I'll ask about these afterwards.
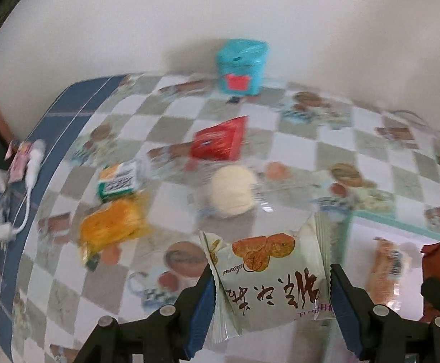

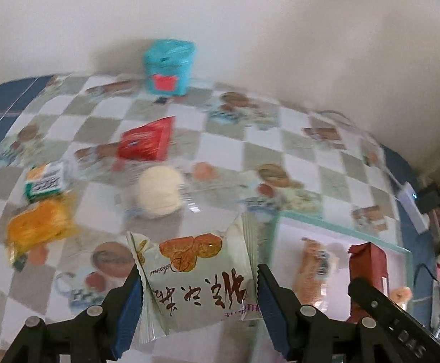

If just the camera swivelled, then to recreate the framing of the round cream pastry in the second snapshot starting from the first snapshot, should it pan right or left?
right
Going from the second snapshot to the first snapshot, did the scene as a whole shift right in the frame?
yes
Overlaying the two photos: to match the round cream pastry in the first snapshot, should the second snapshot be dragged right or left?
right
